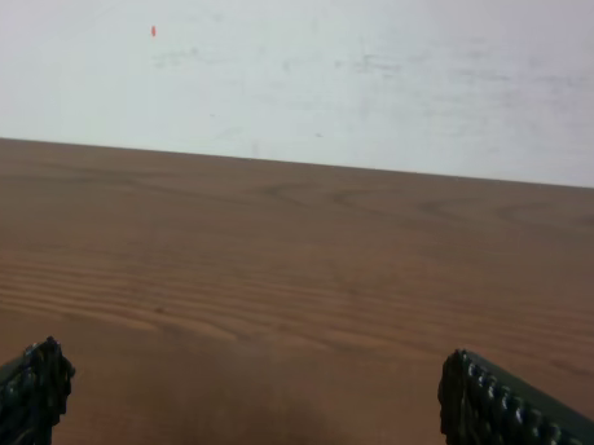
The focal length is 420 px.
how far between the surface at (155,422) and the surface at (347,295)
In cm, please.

It comes to 19.0 centimeters.

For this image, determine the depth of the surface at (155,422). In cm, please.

Estimated at 25.1 centimeters.

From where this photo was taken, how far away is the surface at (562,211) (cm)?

The surface at (562,211) sits about 56.2 centimeters away.

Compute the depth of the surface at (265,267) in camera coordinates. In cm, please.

Its depth is about 39.7 centimeters.

